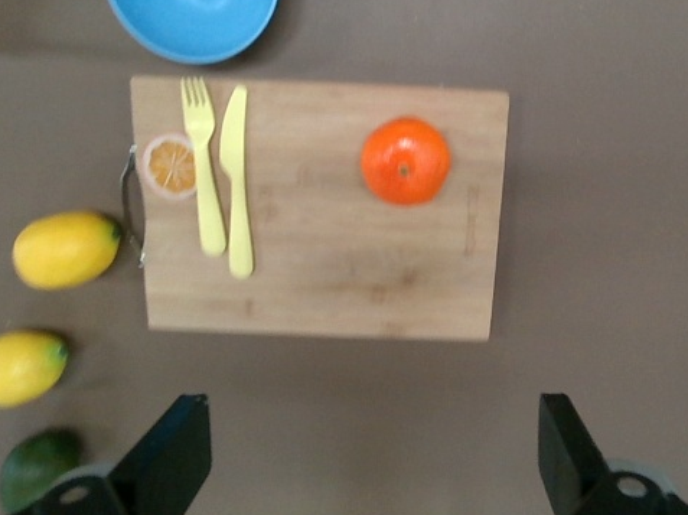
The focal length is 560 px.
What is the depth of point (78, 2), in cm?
47.4
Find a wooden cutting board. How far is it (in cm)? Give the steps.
Position in the image: (354, 264)
Edge pixels: (308, 334), (320, 82)
Apparent span = √((320 - 308)² + (334 - 82)²) = 252 px
True span ≈ 23.9 cm
Distance from the camera = focal length · true span / apparent span = 560 · 23.9 / 252 = 53.1 cm
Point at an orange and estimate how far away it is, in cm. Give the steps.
Position in the image: (404, 153)
Edge pixels: (361, 160), (450, 160)
Apparent span = 450 - 361 = 89 px
True span ≈ 7.3 cm
Distance from the camera = focal length · true span / apparent span = 560 · 7.3 / 89 = 45.9 cm
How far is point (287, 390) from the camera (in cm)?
56.5
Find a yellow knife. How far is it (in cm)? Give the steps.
Position in the image: (241, 261)
Edge pixels: (232, 93), (240, 277)
Apparent span = √((240 - 232)² + (277 - 93)²) = 184 px
True span ≈ 16.8 cm
Distance from the camera = focal length · true span / apparent span = 560 · 16.8 / 184 = 51.1 cm
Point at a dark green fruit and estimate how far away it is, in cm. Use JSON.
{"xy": [49, 455], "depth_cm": 53.3}
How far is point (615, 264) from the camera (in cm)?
54.2
